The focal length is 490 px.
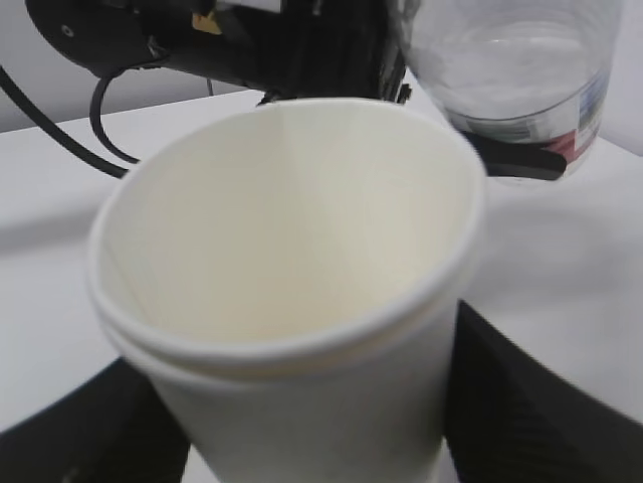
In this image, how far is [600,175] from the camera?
375mm

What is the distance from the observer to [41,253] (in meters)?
0.376

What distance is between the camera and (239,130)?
4.20 inches

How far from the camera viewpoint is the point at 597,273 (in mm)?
285

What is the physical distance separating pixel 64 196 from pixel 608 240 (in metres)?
0.440

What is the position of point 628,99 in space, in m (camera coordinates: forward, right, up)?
(0.407, 0.250, 0.101)

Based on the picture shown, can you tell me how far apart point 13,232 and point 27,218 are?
22 millimetres

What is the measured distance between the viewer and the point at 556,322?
0.257m

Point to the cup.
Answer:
(291, 292)

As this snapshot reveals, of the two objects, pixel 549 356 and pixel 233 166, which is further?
pixel 549 356

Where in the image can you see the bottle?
[517,71]

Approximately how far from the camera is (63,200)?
0.448m

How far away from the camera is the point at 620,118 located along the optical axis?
0.420m

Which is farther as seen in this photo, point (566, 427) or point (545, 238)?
point (545, 238)

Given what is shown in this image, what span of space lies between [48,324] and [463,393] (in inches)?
11.27

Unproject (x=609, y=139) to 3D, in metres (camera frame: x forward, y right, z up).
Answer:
(0.435, 0.250, 0.073)

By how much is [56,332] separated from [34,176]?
27.3 cm

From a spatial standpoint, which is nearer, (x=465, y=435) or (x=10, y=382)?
(x=465, y=435)

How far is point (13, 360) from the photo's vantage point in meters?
0.279
